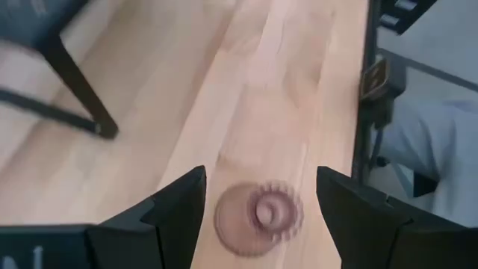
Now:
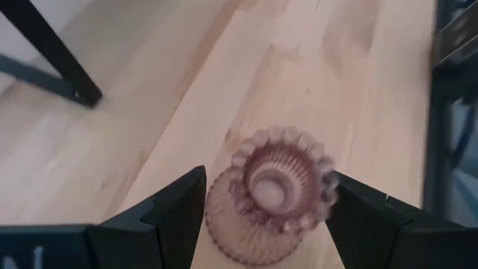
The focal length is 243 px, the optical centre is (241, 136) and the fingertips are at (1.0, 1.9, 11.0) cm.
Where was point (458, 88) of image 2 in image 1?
[372, 118]
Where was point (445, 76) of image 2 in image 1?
[365, 107]
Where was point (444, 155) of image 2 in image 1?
[364, 162]
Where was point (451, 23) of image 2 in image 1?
[370, 69]
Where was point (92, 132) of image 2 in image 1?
[114, 160]
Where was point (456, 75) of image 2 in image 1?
[371, 107]
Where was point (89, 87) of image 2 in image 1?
[107, 120]
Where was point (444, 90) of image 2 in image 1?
[365, 117]
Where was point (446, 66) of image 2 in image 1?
[367, 100]
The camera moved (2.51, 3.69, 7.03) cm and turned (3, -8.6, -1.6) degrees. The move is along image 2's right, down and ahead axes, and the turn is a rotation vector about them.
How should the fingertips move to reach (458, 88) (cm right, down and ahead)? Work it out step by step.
Same point in image 1: (372, 118)
Lens distortion: small
With the camera's turn undone = (372, 118) rotated by (-3, 8.6, 1.6) degrees = (424, 134)
Disparity in y = 134 - 88 = 46 px
Pixels from centre = 134 - 136 = -2 px
Depth = (focal length · move down - pixels from centre · move ahead) / disparity = (243 · 3.69 - (-2) · 7.03) / 46 = (896.67 - (-14.06)) / 46 = 910.73 / 46 = 19.8 cm
Right of the camera ≈ 18.0 cm
Down from the camera ≈ -4.0 cm
From the fingertips = (right, down, depth) - fingertips = (18.0, -4.0, 19.8) - (1.0, 1.9, 11.0) = (17.0, -5.9, 8.8) cm
Between the fingers? no
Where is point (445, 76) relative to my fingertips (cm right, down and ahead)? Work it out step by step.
Same point in image 1: (365, 107)
Lens distortion: small
With the camera's turn undone = (365, 107) rotated by (-3, 8.6, 1.6) degrees = (415, 122)
Disparity in y = 122 - 76 = 46 px
Pixels from centre = 122 - 136 = -14 px
Depth = (focal length · move down - pixels from centre · move ahead) / disparity = (243 · 3.69 - (-14) · 7.03) / 46 = (896.67 - (-98.42)) / 46 = 995.09 / 46 = 21.6 cm
Right of the camera ≈ 18.5 cm
Down from the camera ≈ -5.4 cm
From the fingertips = (right, down, depth) - fingertips = (18.5, -5.4, 21.6) - (1.0, 1.9, 11.0) = (17.5, -7.3, 10.6) cm
Between the fingers? no
